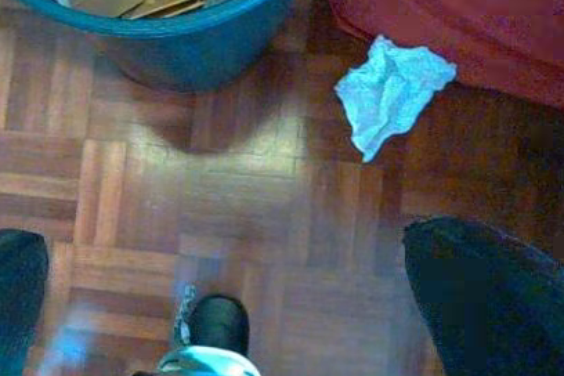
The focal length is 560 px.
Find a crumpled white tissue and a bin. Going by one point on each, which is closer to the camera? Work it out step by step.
Crumpled white tissue: at (387, 93), depth ≈ 60.0 cm
Bin: at (192, 36), depth ≈ 39.2 cm
Compare the depths: 39.2 < 60.0
Closer to the camera: bin
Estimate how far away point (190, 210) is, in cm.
64.0
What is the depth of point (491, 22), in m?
0.501
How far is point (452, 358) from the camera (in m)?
0.088
